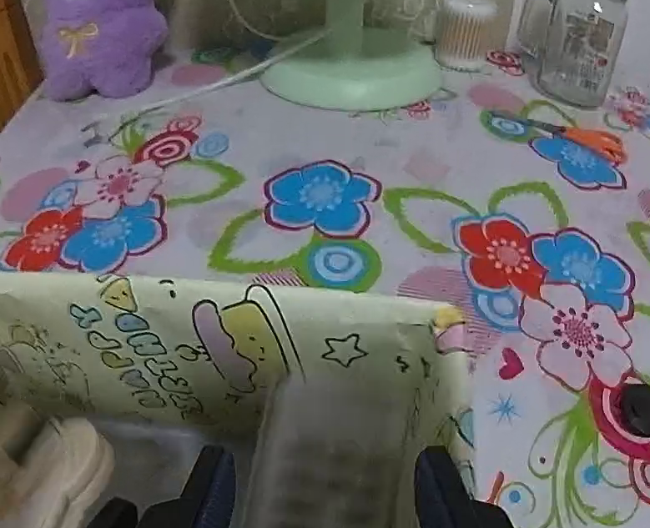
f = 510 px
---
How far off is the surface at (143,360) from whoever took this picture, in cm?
17 cm
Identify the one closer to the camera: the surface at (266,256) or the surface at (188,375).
the surface at (188,375)
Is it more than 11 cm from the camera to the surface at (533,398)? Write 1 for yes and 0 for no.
1
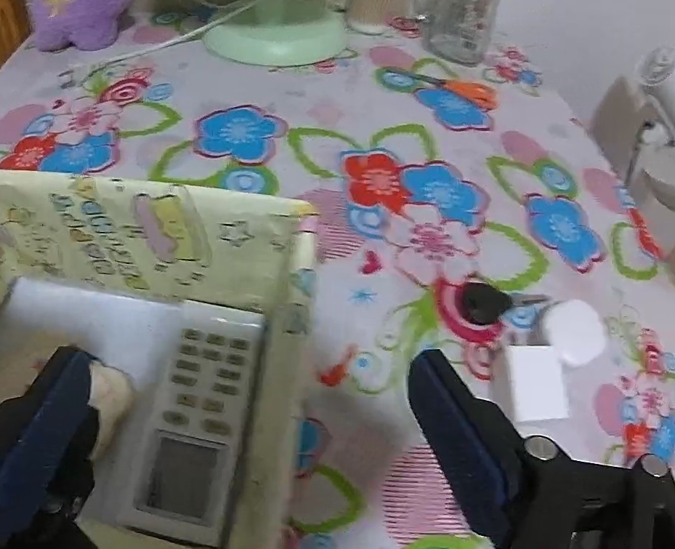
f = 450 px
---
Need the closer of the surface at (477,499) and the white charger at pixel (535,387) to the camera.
the surface at (477,499)
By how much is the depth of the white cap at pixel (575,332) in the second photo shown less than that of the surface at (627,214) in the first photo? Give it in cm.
7 cm
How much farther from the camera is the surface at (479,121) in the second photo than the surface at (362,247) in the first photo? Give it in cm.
11 cm
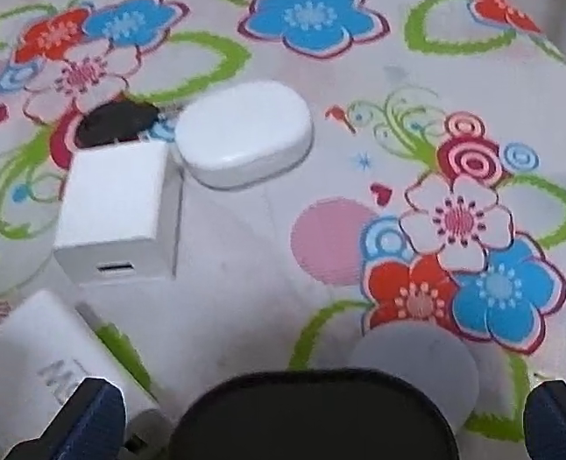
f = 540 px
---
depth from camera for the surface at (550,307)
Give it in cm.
16 cm
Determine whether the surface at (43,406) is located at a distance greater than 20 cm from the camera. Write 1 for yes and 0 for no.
0
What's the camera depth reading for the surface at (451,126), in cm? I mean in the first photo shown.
41 cm
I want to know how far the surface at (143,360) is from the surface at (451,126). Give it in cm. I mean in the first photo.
33 cm
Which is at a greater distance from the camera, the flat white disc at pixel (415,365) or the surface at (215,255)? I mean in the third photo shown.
the surface at (215,255)
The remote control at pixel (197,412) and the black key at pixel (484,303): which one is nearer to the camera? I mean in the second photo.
the remote control
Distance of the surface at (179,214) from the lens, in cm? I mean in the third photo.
20 cm
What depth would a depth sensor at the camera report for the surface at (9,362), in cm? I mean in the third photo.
14 cm
